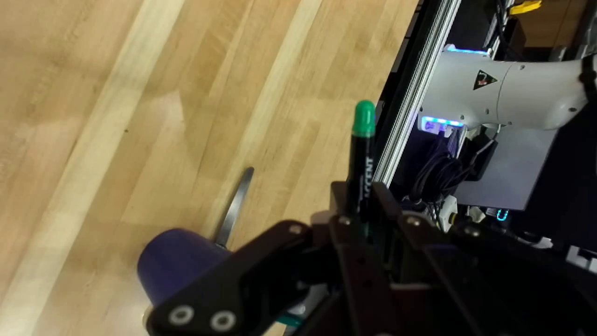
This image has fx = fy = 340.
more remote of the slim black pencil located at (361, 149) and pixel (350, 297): The slim black pencil located at (361, 149).
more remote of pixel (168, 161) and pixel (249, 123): Pixel (249, 123).
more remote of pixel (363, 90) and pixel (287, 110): Pixel (363, 90).
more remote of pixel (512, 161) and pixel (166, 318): Pixel (512, 161).
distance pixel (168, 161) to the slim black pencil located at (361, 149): 206 millimeters.
